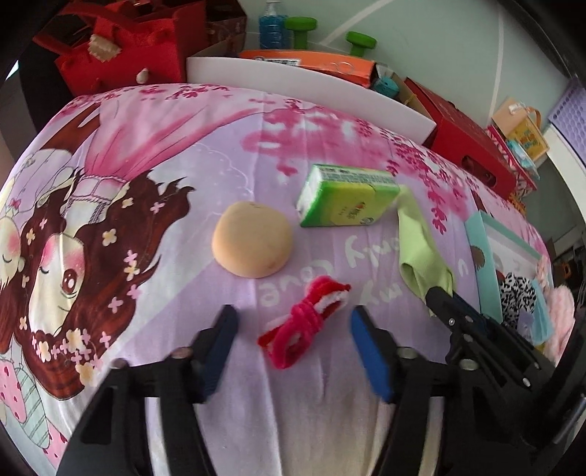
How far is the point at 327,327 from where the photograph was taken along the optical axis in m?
0.133

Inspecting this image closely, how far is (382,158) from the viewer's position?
9.01 inches

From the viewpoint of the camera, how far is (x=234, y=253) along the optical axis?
0.409 ft

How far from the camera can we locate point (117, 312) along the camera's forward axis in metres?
0.104

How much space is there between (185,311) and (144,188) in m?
0.105

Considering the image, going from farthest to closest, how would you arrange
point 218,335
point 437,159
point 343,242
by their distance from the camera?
1. point 437,159
2. point 343,242
3. point 218,335

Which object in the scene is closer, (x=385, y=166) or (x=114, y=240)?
(x=114, y=240)

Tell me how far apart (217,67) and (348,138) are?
22.6 centimetres

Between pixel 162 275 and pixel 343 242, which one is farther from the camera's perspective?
pixel 343 242

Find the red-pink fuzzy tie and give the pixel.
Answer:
(304, 326)

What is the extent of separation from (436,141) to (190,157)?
42.2 cm

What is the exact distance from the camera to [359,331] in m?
0.104

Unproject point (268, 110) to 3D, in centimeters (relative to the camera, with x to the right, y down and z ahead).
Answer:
(-2.7, -16.3, 22.2)

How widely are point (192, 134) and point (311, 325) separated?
0.199 meters

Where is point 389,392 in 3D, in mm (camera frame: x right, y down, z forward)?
(34, 50, 63)

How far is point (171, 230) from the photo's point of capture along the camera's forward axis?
0.444ft

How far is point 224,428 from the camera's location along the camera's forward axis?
0.300 ft

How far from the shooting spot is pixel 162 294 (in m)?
0.117
